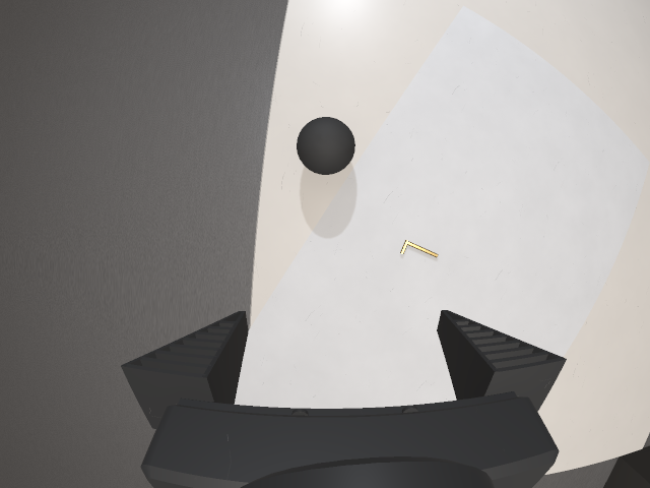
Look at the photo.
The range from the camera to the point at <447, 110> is 33.0 centimeters.
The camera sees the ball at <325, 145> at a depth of 28.7 centimeters.
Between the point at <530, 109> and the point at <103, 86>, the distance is 167.8 centimeters.
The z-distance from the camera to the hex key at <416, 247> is 33.4 centimeters.
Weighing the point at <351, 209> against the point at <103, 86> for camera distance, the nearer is the point at <351, 209>.
